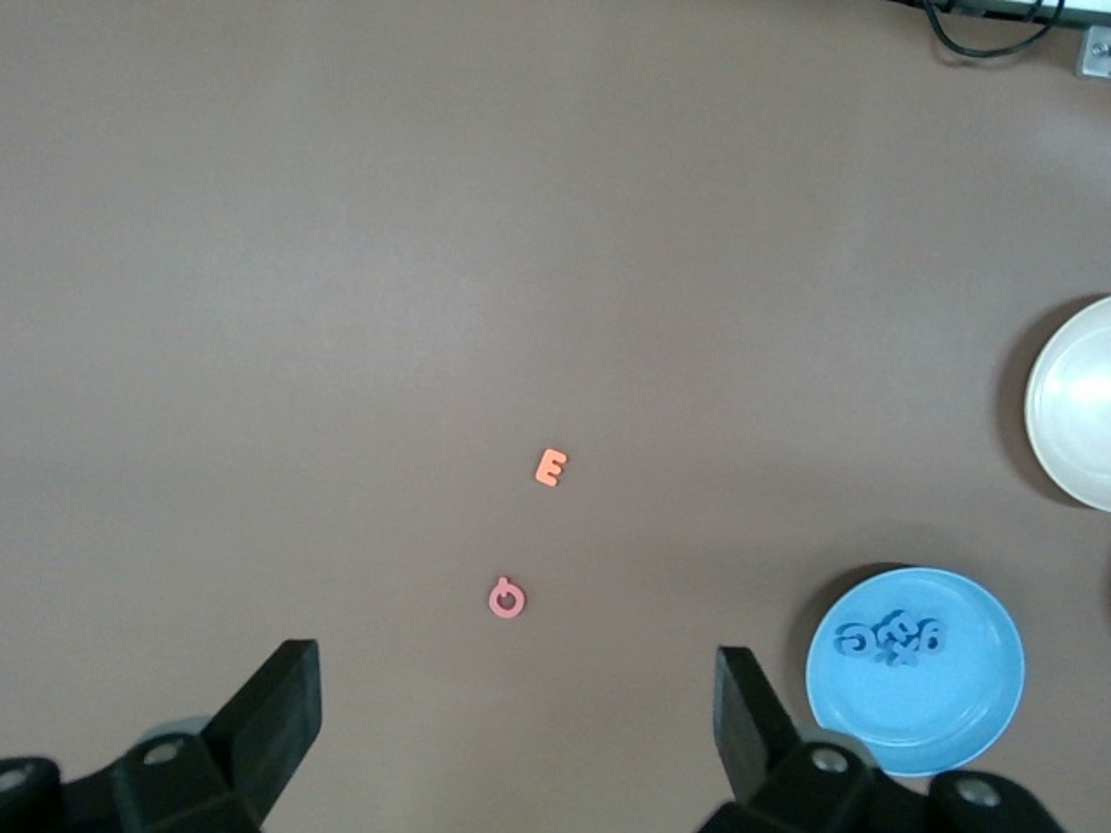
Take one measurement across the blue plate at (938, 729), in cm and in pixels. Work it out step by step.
Physical span ≈ 20.0 cm
Edge pixels: (829, 607), (1006, 728)
Apparent span = √((1006 − 829)² + (728 − 607)²) = 214 px
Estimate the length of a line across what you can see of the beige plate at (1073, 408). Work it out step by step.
Physical span ≈ 15.4 cm
Edge pixels: (1067, 321), (1067, 493)
Apparent span = 493 − 321 = 172 px
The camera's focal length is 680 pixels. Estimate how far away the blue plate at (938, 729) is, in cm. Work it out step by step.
Depth = focal length × physical span / apparent span = 680 × 20.0 / 214 = 63.6 cm
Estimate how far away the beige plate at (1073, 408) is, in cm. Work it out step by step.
Depth = focal length × physical span / apparent span = 680 × 15.4 / 172 = 60.9 cm
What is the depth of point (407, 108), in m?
0.608
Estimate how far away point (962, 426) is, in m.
0.618
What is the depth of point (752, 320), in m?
0.615
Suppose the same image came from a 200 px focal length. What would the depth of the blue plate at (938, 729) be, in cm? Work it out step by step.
Depth = focal length × physical span / apparent span = 200 × 20.0 / 214 = 18.7 cm
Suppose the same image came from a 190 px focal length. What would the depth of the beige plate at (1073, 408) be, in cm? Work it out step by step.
Depth = focal length × physical span / apparent span = 190 × 15.4 / 172 = 17.0 cm
